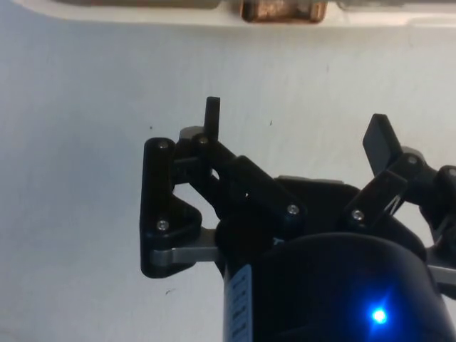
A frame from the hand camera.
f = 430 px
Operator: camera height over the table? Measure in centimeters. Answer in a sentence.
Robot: The lens's height over the table is 39.4 centimetres.
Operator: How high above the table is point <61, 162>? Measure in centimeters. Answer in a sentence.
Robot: Measured up from the table, point <61, 162> is at 0.0 centimetres.
